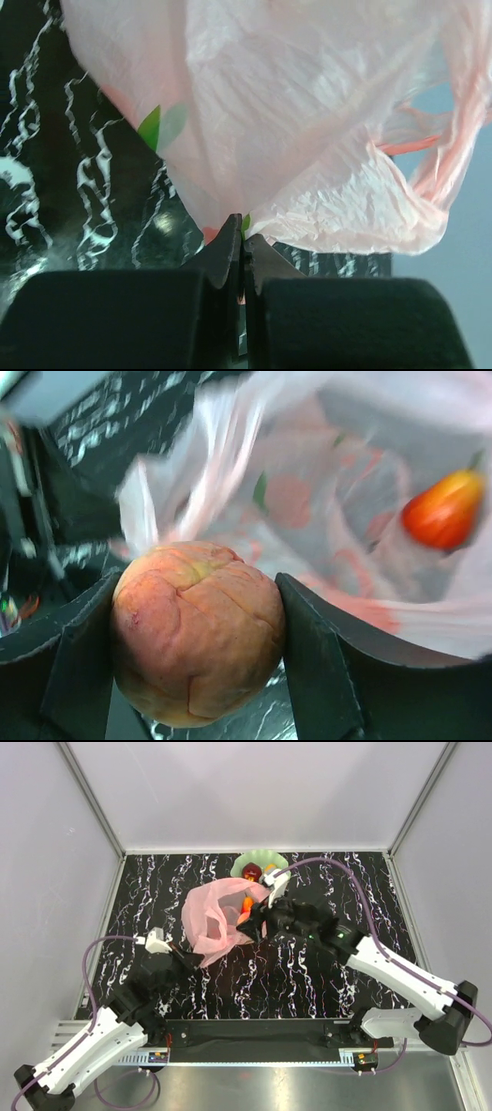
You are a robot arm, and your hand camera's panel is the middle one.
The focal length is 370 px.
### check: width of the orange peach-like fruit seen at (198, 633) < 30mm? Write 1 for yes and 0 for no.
0

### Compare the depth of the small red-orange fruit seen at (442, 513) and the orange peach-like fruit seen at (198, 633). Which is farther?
As for the small red-orange fruit seen at (442, 513) and the orange peach-like fruit seen at (198, 633), the farther away is the small red-orange fruit.

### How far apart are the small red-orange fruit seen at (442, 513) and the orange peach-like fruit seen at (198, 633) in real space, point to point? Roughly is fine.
Between the small red-orange fruit seen at (442, 513) and the orange peach-like fruit seen at (198, 633), the distance is 37cm.

